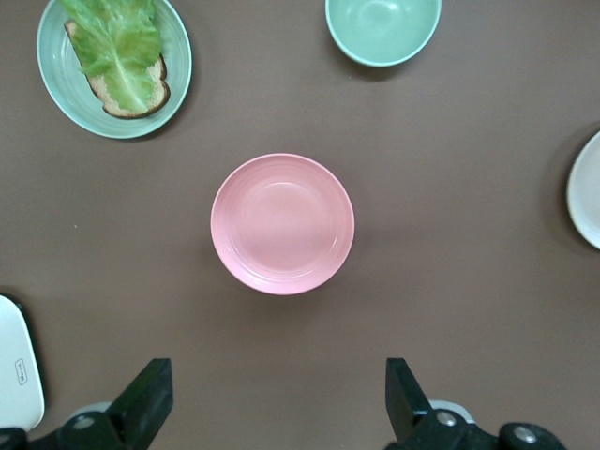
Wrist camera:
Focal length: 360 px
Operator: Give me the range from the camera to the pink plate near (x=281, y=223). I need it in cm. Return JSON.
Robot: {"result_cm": 52.0}
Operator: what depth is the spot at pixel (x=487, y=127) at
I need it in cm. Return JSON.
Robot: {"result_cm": 49.3}
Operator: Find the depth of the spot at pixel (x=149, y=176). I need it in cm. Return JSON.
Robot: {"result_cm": 51.5}
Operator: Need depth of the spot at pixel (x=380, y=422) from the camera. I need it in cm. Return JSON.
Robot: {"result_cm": 57.9}
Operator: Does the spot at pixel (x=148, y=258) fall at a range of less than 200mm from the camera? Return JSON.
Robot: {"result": false}
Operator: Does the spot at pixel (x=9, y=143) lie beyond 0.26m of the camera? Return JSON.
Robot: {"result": true}
